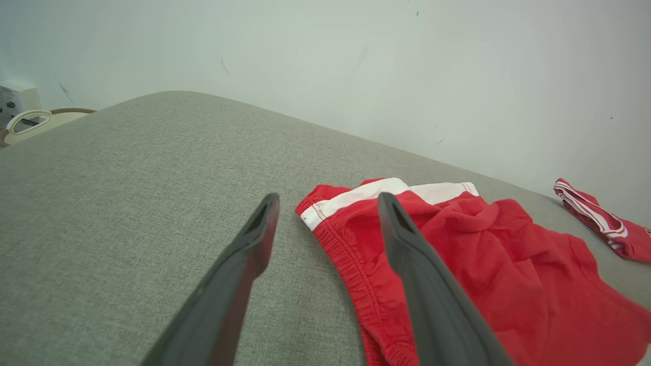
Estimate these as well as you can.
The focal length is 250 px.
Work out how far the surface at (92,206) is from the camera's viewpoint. ~7.2 inches
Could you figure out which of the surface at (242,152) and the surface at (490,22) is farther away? the surface at (490,22)
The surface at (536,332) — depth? ~6.4 inches
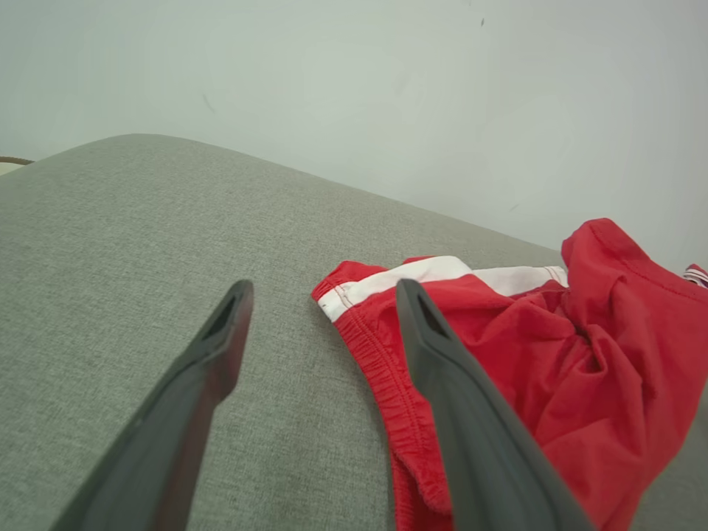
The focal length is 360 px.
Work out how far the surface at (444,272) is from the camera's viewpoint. ~9.6 inches
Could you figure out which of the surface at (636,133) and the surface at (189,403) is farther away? the surface at (636,133)
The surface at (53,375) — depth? ~6.0 inches
